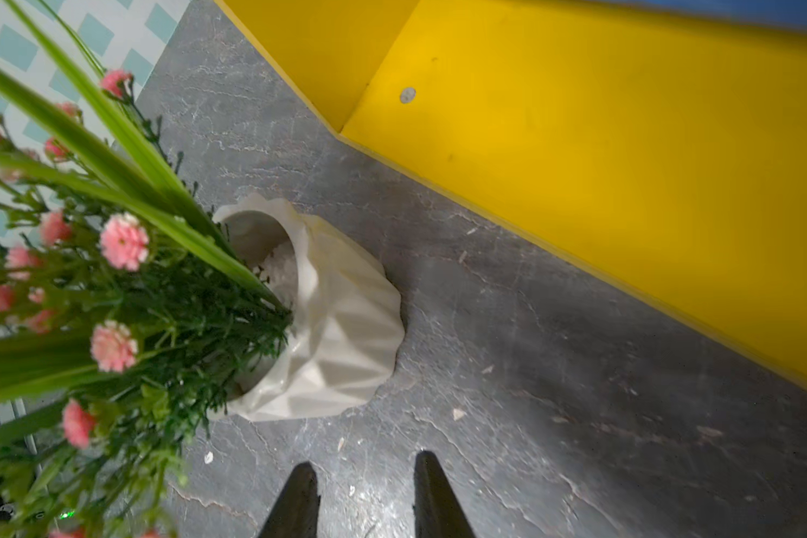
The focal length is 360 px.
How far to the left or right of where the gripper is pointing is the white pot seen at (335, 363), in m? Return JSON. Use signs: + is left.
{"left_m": 0.010}

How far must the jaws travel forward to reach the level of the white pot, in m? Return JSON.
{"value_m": 0.053}

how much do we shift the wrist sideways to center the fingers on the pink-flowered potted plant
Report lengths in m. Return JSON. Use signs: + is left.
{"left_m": 0.055}

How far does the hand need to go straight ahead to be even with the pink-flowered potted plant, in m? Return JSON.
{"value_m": 0.007}

